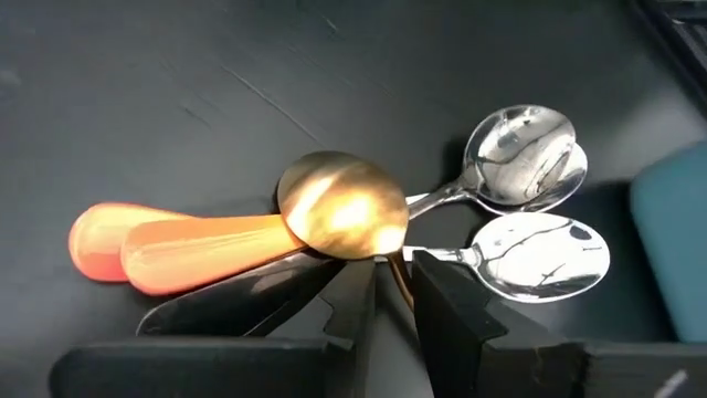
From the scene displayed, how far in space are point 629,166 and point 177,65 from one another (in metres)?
0.21

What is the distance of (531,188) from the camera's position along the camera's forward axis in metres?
0.13

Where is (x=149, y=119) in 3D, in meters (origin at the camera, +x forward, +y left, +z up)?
(0.103, 0.060, 0.024)

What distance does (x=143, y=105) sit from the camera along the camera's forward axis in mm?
104

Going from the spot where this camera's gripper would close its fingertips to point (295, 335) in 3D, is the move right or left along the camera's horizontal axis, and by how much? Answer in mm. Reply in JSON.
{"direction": "left", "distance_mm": 20}

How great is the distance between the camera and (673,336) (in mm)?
163

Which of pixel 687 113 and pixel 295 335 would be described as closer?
pixel 295 335

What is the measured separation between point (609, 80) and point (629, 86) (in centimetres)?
1.7

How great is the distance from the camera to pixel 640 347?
35 mm

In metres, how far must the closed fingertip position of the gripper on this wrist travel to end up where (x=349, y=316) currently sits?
0.05

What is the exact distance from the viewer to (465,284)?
8.1 cm

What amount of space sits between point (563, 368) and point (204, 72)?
0.12 meters

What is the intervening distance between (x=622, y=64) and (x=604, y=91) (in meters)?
0.03

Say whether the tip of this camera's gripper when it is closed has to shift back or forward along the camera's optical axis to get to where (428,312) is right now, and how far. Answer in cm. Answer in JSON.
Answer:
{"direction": "back", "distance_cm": 2.4}

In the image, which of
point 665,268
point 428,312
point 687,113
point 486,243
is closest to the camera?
point 428,312

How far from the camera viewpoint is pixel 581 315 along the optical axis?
0.474 ft

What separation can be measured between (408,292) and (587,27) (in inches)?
7.61

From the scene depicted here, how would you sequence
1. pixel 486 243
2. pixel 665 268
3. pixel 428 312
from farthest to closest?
pixel 665 268 → pixel 486 243 → pixel 428 312

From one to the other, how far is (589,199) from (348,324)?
0.489ft

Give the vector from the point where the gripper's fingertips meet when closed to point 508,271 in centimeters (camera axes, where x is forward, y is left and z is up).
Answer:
(1.3, -4.2, -0.4)

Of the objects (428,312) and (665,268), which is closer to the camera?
(428,312)

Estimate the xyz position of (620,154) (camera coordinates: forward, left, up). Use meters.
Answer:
(0.180, -0.134, 0.025)

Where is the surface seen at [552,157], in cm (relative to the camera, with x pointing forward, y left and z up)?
(13.1, -7.2, 1.7)

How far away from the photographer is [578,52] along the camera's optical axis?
0.620ft

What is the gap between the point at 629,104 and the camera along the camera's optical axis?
0.637ft

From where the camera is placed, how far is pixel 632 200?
0.560 feet

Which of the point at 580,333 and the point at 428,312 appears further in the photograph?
the point at 580,333
